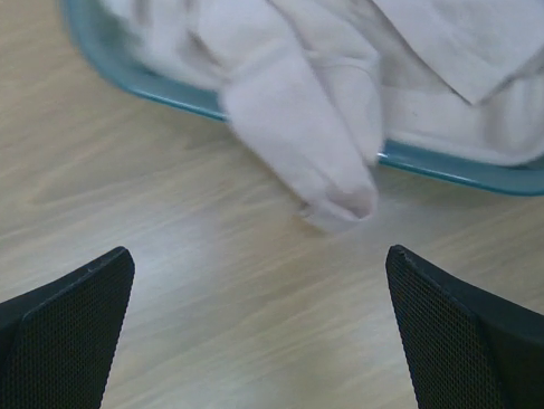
distance pixel (492,348) and pixel (272,92)
A. 7.7 inches
B. 14.9 inches
C. 29.0 inches
Answer: A
Pixel (519,333) and pixel (279,103): which is further from the camera?
A. pixel (279,103)
B. pixel (519,333)
Answer: A
Tell me the distance from the camera to pixel (507,161).
A. 10.2 inches
B. 17.7 inches
C. 30.9 inches
Answer: A
Tell me how far into the scene pixel (492,348) sits, measured from the camera.
A. 2.0 inches
B. 1.2 inches
C. 3.1 inches
Answer: C
Give me the depth of pixel (436,134).
A. 21.6 inches
B. 11.2 inches
Answer: B
What's the camera depth reading for pixel (227,135)?
A. 13.6 inches
B. 3.2 inches
C. 27.9 inches
D. 6.6 inches
Answer: A
Say the depth of pixel (272,92).
A. 9.7 inches
B. 6.3 inches
C. 14.9 inches
D. 4.1 inches
Answer: A
Distance from pixel (279,103) to pixel (436,134)?
A. 4.4 inches
B. 2.5 inches
C. 1.4 inches
Answer: A
